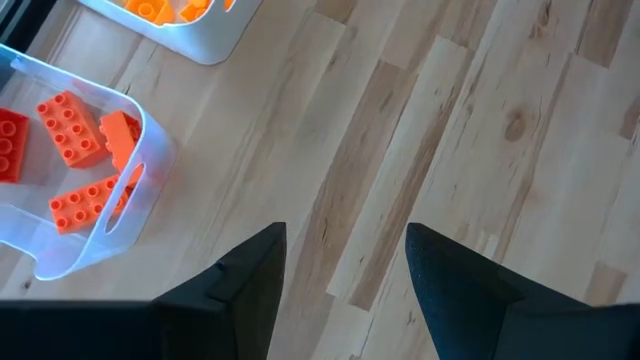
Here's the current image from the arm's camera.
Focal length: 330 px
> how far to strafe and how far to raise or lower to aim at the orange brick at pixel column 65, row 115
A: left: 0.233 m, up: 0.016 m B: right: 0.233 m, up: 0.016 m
A
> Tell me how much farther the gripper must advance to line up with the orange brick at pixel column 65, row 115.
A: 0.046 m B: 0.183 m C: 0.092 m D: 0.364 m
B
